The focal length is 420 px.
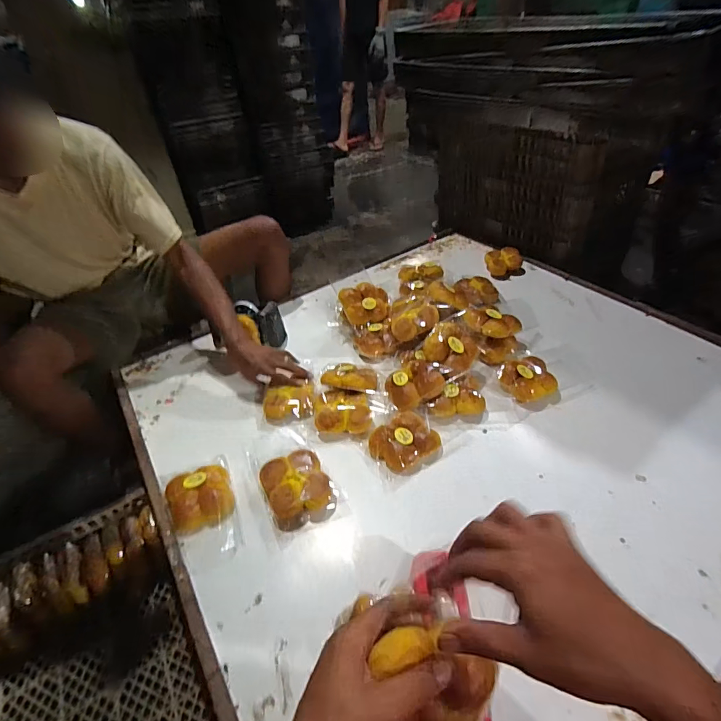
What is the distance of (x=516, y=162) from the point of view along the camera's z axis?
1.262 m

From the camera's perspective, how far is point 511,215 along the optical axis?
1.352m

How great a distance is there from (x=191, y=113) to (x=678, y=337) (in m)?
2.014

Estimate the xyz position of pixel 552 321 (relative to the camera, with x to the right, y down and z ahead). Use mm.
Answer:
(490, -99, 1065)

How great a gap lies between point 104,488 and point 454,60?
157.7cm

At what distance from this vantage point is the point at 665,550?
0.625 meters

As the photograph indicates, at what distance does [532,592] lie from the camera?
0.257m

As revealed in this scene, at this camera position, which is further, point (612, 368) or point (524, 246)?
point (524, 246)

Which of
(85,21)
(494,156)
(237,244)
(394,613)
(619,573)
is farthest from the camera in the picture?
(85,21)

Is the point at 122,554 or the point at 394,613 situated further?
the point at 122,554

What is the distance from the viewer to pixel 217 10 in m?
1.805

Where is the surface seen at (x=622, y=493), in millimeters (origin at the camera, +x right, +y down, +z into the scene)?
(444, 226, 698)

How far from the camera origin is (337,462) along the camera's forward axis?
78.4 centimetres

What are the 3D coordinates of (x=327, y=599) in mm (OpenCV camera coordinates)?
(-48, 348, 604)

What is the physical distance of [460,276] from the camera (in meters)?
1.317

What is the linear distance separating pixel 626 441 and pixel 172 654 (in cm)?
95.6

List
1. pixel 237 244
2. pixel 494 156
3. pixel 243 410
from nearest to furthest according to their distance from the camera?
pixel 243 410
pixel 237 244
pixel 494 156

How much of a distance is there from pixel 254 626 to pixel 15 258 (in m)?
0.920

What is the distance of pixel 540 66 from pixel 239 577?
1280mm

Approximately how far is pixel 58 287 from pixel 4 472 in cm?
54.6

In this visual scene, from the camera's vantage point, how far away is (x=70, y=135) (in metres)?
0.880

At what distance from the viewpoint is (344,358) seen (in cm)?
105.1

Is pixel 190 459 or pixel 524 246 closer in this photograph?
pixel 190 459
